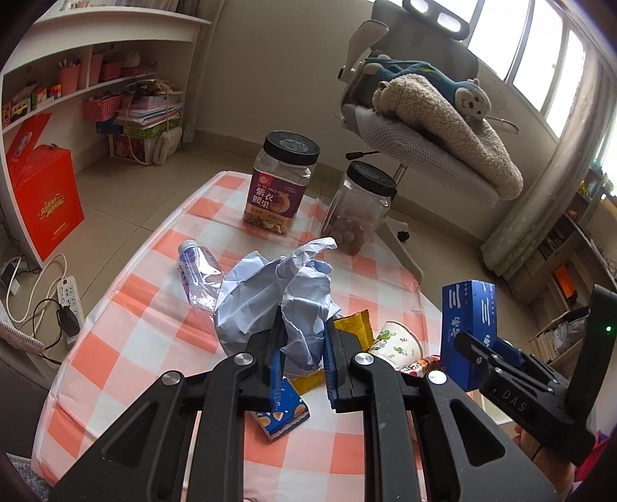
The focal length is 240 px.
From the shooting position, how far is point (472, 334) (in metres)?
0.16

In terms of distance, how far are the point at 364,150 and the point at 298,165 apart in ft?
3.17

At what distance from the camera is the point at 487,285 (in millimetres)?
180

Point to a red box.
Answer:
[46, 201]

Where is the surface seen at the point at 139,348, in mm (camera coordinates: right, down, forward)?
(-200, 112, 223)

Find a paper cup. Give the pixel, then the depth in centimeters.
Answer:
(393, 342), 28.7 centimeters

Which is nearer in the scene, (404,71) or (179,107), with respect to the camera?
(404,71)

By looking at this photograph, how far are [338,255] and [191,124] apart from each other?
3.669 ft

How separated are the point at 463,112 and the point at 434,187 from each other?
0.86 m

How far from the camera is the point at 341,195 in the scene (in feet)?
1.31

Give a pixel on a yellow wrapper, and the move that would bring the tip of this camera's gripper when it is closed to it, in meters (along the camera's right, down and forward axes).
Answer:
[353, 324], offset (0.060, 0.049, 0.145)

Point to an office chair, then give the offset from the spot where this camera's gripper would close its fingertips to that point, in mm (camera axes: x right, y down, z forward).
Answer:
[417,147], offset (232, -256, 281)

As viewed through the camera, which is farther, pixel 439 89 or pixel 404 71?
pixel 404 71

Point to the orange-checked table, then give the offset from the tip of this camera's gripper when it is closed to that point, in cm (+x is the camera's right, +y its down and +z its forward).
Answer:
[127, 348], offset (-21.5, 7.8, 8.5)

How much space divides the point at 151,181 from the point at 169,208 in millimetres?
235

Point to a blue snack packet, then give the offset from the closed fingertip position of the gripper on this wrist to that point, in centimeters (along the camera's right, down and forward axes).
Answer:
[284, 417], offset (-2.1, 13.8, 8.1)

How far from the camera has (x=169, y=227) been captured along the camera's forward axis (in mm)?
372

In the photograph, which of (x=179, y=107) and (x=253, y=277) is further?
(x=179, y=107)

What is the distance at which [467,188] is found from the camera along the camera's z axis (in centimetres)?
46.1

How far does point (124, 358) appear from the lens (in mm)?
206

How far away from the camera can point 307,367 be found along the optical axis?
9.8 cm

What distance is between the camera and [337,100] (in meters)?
0.99

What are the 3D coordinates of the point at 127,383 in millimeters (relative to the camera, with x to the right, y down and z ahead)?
(-202, 147, 187)
